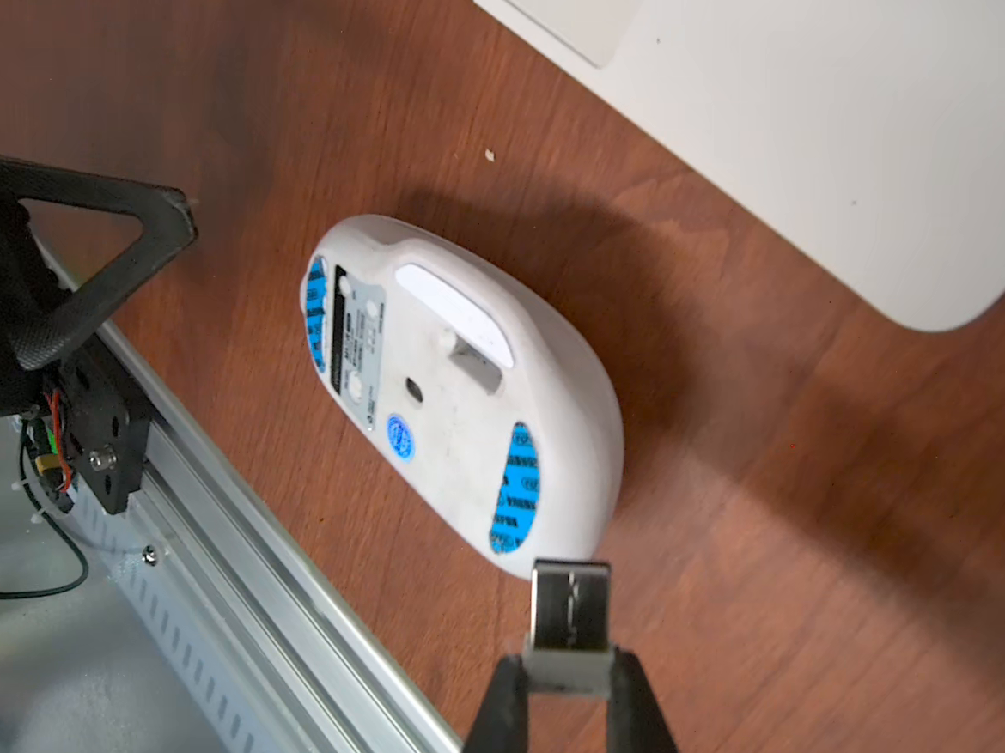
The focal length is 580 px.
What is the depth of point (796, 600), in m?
0.132
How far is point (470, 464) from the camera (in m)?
0.132
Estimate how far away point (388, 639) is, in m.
0.213
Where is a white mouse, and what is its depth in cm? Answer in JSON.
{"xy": [467, 379], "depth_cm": 12.7}
